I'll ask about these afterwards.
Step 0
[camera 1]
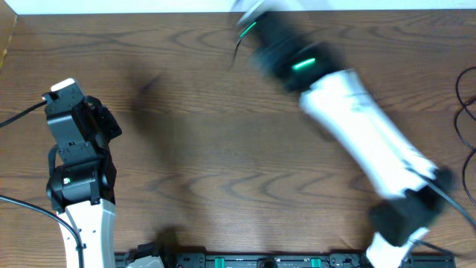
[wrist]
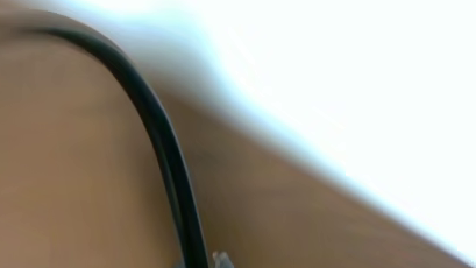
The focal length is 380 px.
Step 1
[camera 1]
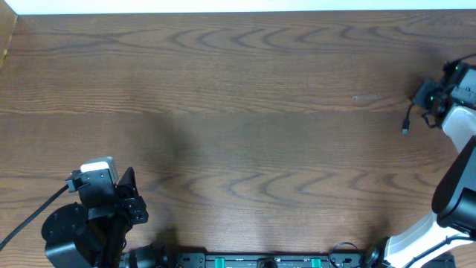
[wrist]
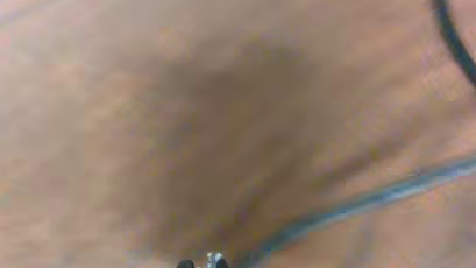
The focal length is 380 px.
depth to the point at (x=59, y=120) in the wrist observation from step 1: 17.1 centimeters
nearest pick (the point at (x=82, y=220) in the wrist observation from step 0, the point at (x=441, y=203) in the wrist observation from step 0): the point at (x=82, y=220) in the wrist observation from step 0
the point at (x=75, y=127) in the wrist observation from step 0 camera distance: 39.7 centimeters
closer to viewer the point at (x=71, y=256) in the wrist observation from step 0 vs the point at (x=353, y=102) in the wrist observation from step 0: the point at (x=71, y=256) in the wrist observation from step 0
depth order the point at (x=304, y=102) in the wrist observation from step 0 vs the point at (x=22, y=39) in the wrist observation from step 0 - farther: the point at (x=304, y=102) in the wrist observation from step 0
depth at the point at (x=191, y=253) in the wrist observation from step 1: 15.1 centimeters
